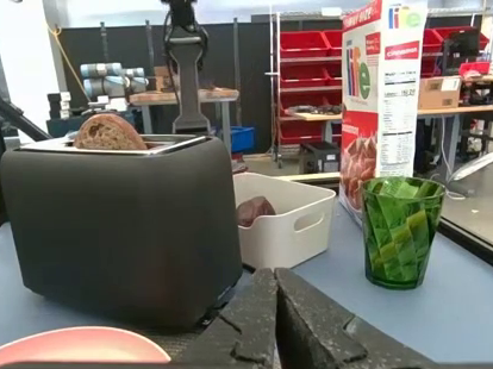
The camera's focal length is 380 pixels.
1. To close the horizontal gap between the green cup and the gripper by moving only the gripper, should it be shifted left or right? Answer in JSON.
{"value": "right"}
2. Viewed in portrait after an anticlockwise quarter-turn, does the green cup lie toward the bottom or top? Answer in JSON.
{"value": "top"}
